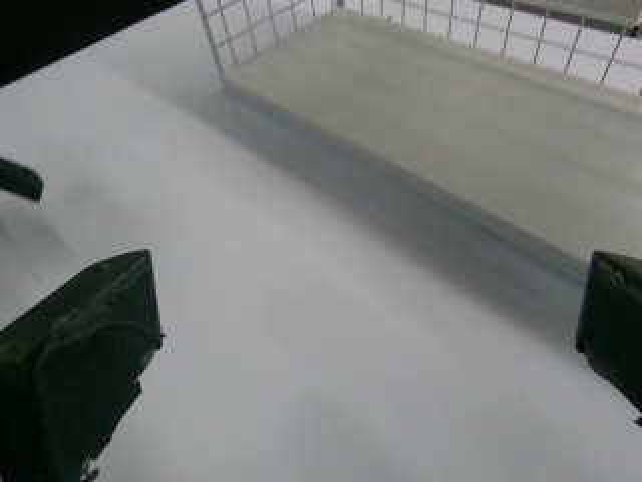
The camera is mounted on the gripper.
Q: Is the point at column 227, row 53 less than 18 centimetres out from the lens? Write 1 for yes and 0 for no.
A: 0
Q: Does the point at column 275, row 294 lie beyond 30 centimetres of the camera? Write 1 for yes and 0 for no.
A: 0
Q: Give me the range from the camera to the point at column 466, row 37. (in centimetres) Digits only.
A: 40.2
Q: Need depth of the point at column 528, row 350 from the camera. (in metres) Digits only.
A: 0.209
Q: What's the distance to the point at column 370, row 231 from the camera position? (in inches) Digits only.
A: 10.5
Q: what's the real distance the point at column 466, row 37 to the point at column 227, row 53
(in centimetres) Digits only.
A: 22.8
